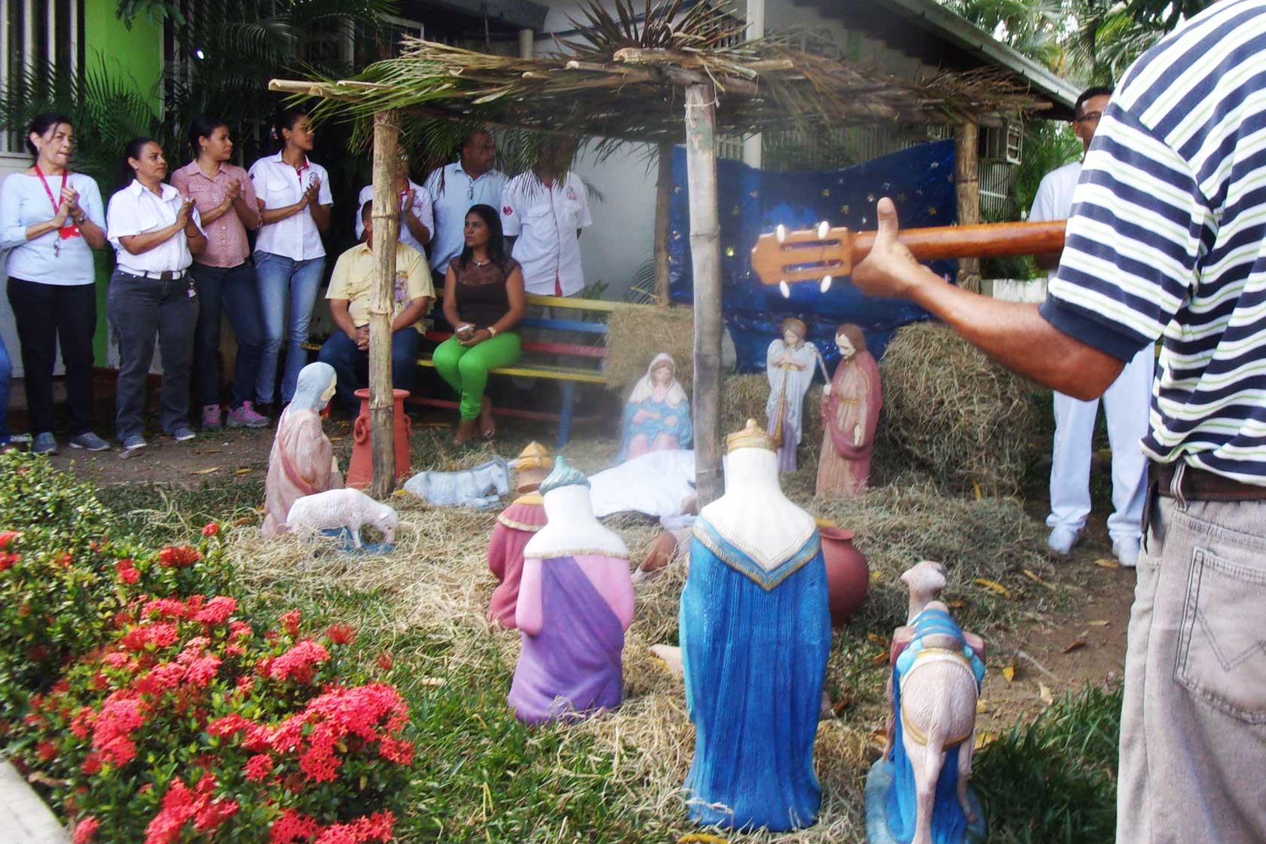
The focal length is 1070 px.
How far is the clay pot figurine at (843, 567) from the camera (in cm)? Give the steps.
Endpoints: (824, 520), (839, 626)
True size ≈ 40.4 cm
Size in the image = √((839 - 824)² + (626 - 520)²) = 107 px
Distance = focal length × true size / size in the image = 1070 × 40.4 / 107 = 404.0 cm
